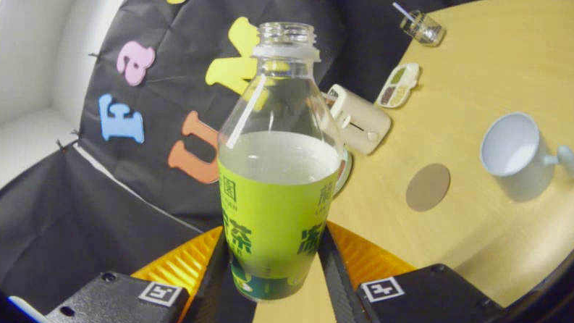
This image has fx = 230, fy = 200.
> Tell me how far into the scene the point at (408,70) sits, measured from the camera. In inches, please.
approximately 23.5 in
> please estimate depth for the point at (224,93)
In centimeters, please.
approximately 85.9 cm
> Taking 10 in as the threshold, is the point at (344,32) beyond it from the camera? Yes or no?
yes
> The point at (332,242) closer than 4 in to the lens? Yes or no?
no
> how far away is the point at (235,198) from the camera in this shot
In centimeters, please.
approximately 10.3 cm
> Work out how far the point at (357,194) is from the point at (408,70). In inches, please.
approximately 17.9 in
